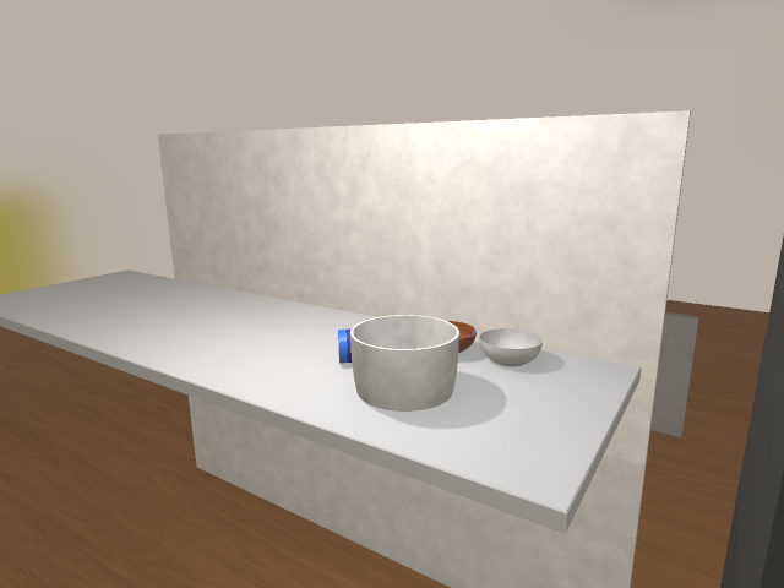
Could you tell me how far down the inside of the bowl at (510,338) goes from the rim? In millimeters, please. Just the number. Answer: 40
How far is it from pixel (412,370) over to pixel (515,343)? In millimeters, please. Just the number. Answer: 348
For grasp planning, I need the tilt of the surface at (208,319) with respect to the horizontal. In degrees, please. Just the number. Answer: 0
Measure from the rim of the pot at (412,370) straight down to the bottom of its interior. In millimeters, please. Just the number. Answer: 104
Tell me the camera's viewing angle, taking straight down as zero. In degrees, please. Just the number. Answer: 75
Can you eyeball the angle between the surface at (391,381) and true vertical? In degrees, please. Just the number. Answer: 4
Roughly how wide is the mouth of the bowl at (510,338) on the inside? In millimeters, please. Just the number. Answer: 118
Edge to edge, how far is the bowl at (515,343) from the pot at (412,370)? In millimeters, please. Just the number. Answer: 94
